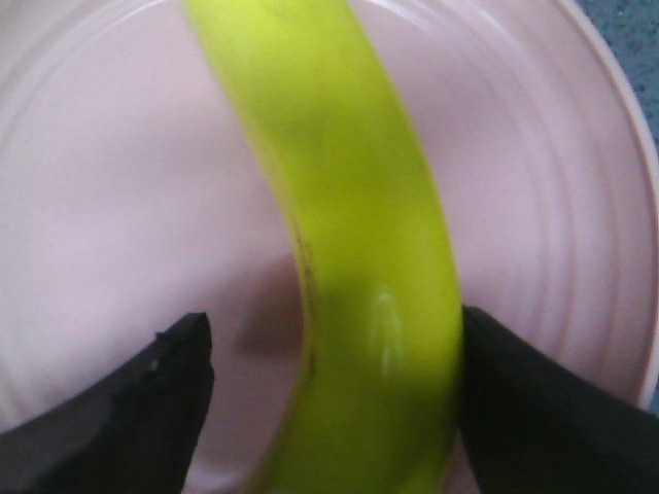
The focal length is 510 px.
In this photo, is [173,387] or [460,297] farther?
[460,297]

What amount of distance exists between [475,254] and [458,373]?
45 millimetres

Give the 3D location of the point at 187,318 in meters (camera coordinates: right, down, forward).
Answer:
(-0.030, 0.019, 0.106)

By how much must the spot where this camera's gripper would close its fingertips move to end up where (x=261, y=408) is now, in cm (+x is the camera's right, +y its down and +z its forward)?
(-1.8, 1.5, 1.8)

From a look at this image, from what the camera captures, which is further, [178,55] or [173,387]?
[178,55]

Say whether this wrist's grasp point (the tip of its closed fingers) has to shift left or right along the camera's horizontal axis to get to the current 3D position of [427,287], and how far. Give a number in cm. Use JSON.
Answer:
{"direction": "right", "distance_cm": 2.2}

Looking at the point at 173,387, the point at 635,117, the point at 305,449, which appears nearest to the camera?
the point at 173,387

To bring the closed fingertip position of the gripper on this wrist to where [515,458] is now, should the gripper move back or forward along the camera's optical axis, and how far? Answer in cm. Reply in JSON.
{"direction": "back", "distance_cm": 3.2}

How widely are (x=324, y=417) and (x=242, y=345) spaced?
36 mm

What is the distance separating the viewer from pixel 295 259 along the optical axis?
0.467 feet

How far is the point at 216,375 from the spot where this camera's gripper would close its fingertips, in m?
0.036

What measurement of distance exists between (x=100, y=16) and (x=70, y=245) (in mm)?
66

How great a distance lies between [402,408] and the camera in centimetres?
10.6

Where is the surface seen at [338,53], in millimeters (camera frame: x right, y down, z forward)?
(2, -43, 126)

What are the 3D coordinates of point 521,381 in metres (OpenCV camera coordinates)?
(0.031, 0.025, 0.082)

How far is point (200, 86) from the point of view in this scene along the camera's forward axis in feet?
0.487

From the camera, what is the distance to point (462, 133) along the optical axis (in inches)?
5.81

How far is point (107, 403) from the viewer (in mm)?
74

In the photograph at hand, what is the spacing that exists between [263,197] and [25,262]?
0.214ft

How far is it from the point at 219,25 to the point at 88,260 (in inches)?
2.83

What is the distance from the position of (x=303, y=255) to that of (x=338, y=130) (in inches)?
1.30

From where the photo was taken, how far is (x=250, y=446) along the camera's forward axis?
0.437ft

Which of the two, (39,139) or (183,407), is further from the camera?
(39,139)

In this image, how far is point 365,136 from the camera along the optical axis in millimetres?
120

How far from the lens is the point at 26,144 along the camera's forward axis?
14.0cm

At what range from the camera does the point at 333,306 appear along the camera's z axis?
4.48 inches

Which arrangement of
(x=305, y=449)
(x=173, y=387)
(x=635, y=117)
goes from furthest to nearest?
(x=635, y=117) → (x=305, y=449) → (x=173, y=387)
